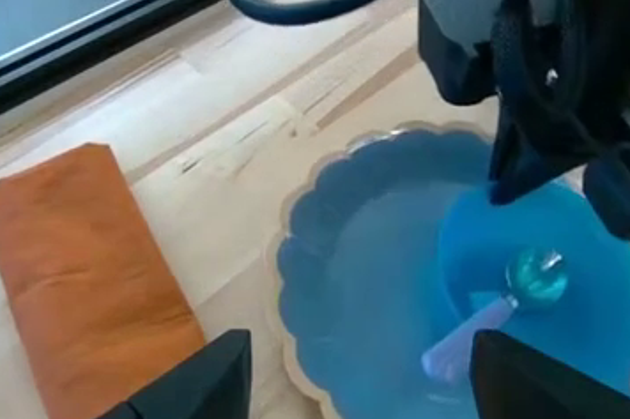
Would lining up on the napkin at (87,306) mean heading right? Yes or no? no
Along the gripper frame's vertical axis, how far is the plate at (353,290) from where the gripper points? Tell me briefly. Shift 7.2 cm down.
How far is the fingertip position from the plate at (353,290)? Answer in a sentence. The straight-line distance between the gripper tips and the plate is 21.7 cm.
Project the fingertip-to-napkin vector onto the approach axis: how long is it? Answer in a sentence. Looking down the gripper's axis, the fingertips are behind the napkin by 16.1 cm.
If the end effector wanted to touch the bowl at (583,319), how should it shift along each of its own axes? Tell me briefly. It's 13.5 cm right, 8.4 cm down and 19.2 cm forward.
